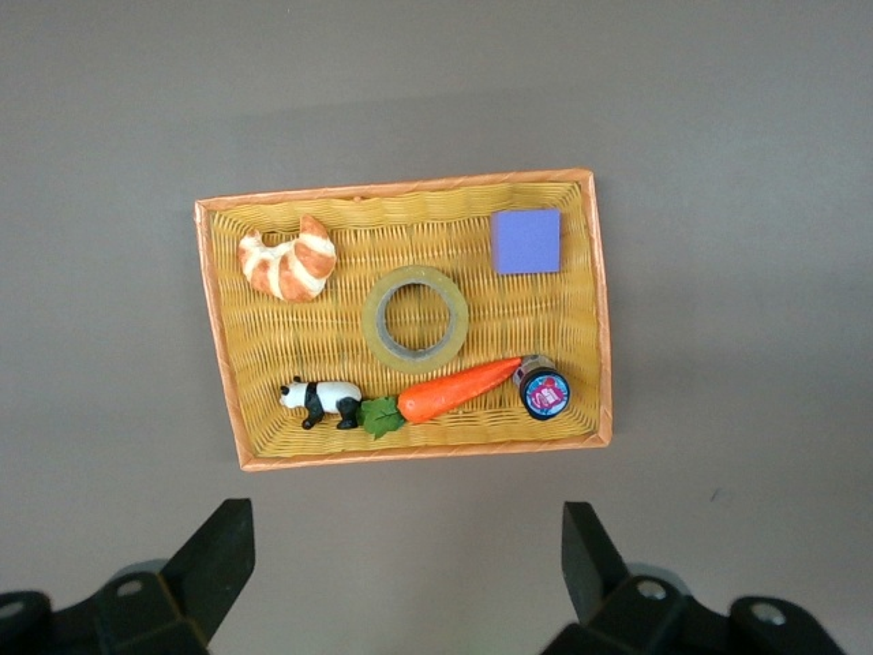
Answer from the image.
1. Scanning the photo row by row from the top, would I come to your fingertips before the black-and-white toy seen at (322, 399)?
No.
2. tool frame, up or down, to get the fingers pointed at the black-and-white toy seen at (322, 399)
For pointing at the black-and-white toy seen at (322, 399), the required vertical shift in the end effector's frame is down.
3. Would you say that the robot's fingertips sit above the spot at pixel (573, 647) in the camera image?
Yes.
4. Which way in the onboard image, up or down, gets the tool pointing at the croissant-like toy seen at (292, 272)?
In the wrist camera frame, the gripper points at the croissant-like toy seen at (292, 272) by going up.
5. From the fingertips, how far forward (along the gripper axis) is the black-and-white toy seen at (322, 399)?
The axial distance from the jaws to the black-and-white toy seen at (322, 399) is 0.409 m.
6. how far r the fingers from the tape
The separation between the fingertips and the tape measures 0.389 m.
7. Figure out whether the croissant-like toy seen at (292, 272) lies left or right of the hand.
Relative to the gripper, the croissant-like toy seen at (292, 272) is on the left.
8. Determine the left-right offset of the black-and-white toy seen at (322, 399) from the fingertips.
The left/right gap between the gripper fingers and the black-and-white toy seen at (322, 399) measures 0.119 m left.
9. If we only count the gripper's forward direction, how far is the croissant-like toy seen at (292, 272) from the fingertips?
To be level with the croissant-like toy seen at (292, 272), the gripper must still advance 0.382 m.
